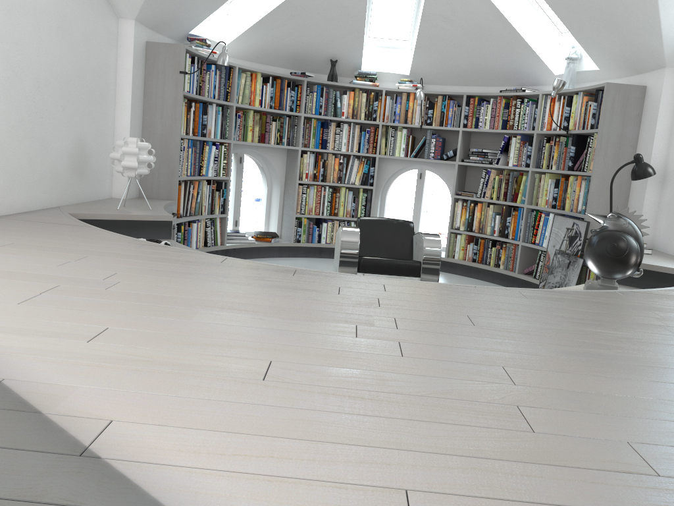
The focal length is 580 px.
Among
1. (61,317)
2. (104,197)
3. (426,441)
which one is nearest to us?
(426,441)

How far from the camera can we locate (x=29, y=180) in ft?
12.1

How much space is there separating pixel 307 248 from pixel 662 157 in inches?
148

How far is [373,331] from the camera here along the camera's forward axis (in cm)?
181

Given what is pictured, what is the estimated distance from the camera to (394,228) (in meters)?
5.18

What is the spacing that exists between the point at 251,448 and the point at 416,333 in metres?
0.89

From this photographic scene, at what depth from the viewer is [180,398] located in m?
1.21

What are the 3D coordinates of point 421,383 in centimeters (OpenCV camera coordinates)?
(20, 36, 141)

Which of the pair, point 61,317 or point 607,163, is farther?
point 607,163

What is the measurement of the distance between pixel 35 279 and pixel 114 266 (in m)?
0.35

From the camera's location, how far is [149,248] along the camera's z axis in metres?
2.84

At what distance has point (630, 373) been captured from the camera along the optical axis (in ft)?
5.35

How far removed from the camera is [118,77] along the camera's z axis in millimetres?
4848

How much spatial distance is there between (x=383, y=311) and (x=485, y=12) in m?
4.63

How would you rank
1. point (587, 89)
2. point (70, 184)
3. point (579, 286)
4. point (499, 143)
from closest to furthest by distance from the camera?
point (579, 286), point (70, 184), point (587, 89), point (499, 143)

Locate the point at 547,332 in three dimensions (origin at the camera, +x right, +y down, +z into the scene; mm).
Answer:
(717, 329, 1982)

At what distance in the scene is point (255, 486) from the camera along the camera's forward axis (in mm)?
919

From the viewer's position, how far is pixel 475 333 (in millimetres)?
1885

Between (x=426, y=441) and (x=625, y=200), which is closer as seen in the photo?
(x=426, y=441)

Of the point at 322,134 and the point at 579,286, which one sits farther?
the point at 322,134

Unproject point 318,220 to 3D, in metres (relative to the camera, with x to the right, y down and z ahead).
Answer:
(-0.23, -0.18, 7.03)

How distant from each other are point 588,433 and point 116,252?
2129 millimetres

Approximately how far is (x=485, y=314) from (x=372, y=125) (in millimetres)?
5247
